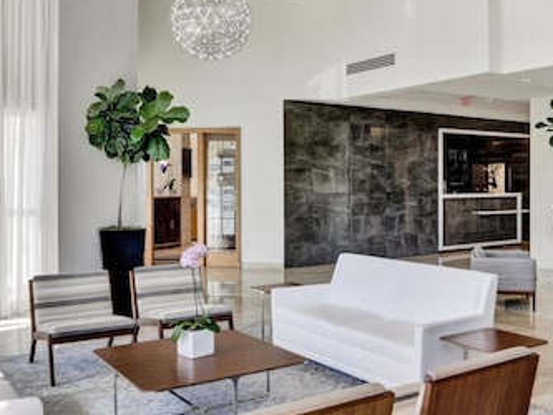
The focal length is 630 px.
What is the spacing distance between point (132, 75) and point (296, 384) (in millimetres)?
4734

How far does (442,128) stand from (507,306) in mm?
5936

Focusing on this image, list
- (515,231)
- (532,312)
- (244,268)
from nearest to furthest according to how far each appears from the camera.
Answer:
(532,312) → (244,268) → (515,231)

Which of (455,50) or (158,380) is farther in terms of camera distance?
(455,50)

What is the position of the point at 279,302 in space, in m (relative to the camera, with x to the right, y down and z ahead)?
(0.04, 0.82, 5.46)

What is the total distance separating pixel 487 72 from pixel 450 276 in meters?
4.25

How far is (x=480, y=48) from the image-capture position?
26.1 feet

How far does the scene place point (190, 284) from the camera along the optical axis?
599 cm

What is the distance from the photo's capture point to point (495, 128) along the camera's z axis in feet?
44.9

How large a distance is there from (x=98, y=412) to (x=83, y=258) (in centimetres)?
382

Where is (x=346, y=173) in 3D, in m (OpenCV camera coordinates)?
(1.31, -0.63, 11.55)

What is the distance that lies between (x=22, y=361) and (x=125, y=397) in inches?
58.6

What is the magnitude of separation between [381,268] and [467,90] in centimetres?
542

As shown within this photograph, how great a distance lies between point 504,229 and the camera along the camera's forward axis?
13824mm

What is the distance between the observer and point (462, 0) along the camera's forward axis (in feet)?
26.9

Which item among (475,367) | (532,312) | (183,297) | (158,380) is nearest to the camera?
(475,367)

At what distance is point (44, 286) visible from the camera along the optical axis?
5.45m

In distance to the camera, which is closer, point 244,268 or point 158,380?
point 158,380

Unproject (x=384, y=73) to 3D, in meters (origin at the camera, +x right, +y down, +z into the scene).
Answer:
(1.72, -2.12, 9.79)

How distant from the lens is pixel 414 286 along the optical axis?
195 inches

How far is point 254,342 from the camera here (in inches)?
172

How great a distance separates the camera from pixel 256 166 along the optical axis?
11.1 m

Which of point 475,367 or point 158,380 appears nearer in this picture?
point 475,367
